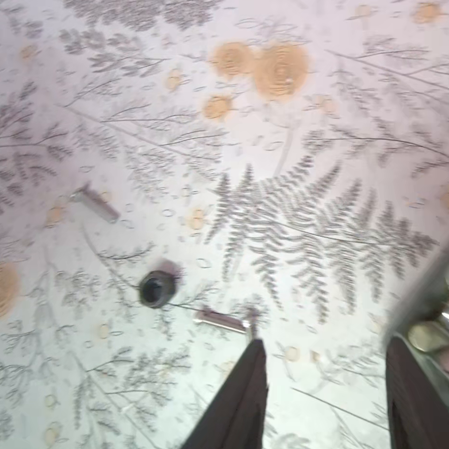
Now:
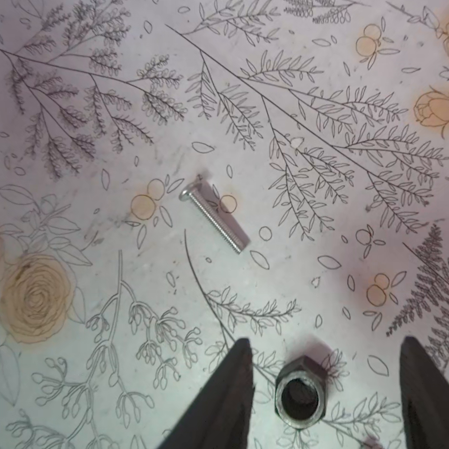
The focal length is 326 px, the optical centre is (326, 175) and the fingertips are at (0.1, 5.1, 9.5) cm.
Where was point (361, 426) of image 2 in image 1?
[198, 301]
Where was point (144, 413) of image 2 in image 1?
[72, 336]
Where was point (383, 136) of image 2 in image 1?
[188, 131]
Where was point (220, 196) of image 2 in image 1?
[100, 194]
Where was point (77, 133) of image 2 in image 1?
[10, 183]
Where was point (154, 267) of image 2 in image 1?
[66, 248]
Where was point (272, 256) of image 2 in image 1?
[134, 219]
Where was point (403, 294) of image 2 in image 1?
[212, 218]
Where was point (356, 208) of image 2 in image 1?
[179, 176]
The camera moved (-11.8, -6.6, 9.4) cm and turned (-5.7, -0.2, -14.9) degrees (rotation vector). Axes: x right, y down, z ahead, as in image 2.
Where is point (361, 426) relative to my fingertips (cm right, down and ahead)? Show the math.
In image 1: (198, 301)
Lens distortion: small
With the camera's turn undone = (198, 301) rotated by (5.7, 0.2, 14.9) degrees = (180, 230)
Disparity in y = 230 - 426 = -196 px
Pixels from centre = 230 - 175 = 55 px
Depth = (focal length * move down - pixels from centre * move ahead) / disparity = (326 * (-6.6) - 55 * 9.4) / (-196) = (-2151.6 - 517) / (-196) = -2668.6 / (-196) = 13.6 cm
Right of the camera ≈ 1.5 cm
Down from the camera ≈ 9.8 cm
From the fingertips = (right, down, depth) - fingertips = (1.5, 9.8, 13.6) - (0.1, 5.1, 9.5) = (1.4, 4.7, 4.1) cm
Would closing now pinch that exact spot? no
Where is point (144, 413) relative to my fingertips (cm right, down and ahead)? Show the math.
In image 1: (72, 336)
Lens distortion: small
With the camera's turn undone = (72, 336) rotated by (5.7, 0.2, 14.9) degrees = (54, 231)
Disparity in y = 231 - 413 = -182 px
Pixels from centre = 231 - 175 = 56 px
Depth = (focal length * move down - pixels from centre * move ahead) / disparity = (326 * (-6.6) - 56 * 9.4) / (-182) = (-2151.6 - 526.4) / (-182) = -2678 / (-182) = 14.7 cm
Right of the camera ≈ -8.2 cm
Down from the camera ≈ 10.1 cm
From the fingertips = (right, down, depth) - fingertips = (-8.2, 10.1, 14.7) - (0.1, 5.1, 9.5) = (-8.3, 5.0, 5.2) cm
Would closing now pinch that exact spot? no
